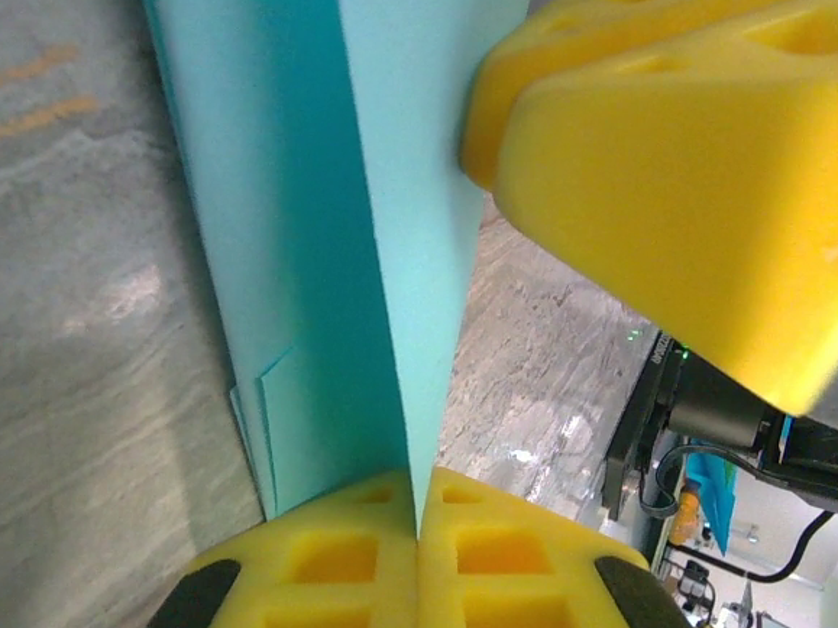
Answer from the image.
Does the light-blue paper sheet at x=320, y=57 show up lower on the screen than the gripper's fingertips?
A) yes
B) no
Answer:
B
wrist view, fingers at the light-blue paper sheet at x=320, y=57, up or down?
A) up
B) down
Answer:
A
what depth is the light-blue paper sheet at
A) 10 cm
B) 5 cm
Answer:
B
